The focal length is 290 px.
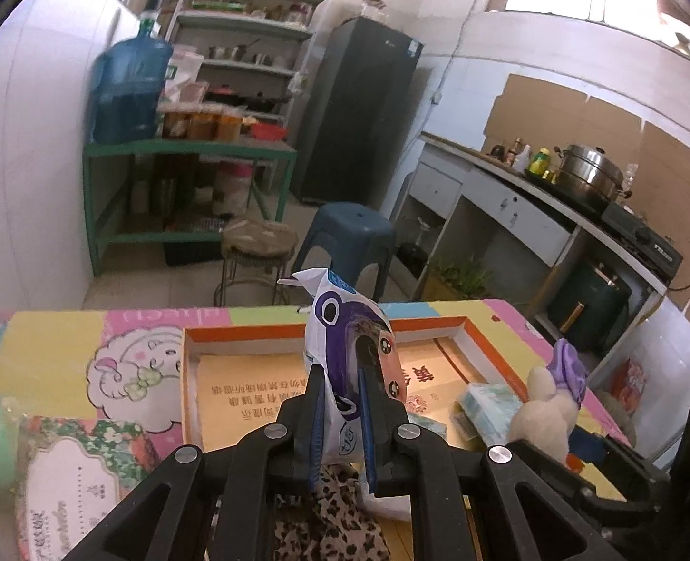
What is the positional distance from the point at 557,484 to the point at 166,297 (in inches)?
45.45

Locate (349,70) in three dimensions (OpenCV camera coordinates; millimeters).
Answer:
(27, -1397, 1589)

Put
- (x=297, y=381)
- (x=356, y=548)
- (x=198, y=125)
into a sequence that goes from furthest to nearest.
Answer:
(x=198, y=125) > (x=297, y=381) > (x=356, y=548)

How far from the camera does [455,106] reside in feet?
5.402

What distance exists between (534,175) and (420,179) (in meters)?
0.605

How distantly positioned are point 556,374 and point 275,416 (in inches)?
7.29

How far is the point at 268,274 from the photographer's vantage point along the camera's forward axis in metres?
1.199

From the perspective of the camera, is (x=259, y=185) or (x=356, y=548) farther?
(x=259, y=185)

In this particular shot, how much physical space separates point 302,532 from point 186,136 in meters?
1.101

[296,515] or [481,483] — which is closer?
[481,483]

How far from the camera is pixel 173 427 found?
0.152 m

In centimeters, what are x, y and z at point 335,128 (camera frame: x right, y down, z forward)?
(-6.2, -104.8, 182.9)

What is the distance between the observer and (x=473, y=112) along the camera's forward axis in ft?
5.026

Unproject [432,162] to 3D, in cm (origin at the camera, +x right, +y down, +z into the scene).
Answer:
(38.8, -53.6, 120.7)

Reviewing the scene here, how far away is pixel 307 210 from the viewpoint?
6.720 ft

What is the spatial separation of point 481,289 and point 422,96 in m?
1.663

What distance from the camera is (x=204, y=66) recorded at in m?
1.464

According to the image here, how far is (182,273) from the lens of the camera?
1084 millimetres

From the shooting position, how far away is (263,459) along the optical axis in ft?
0.200

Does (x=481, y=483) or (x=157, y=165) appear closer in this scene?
(x=481, y=483)

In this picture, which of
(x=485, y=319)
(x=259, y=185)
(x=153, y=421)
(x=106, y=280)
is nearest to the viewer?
(x=153, y=421)

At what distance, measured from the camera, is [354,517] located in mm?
113

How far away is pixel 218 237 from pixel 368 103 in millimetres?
1430
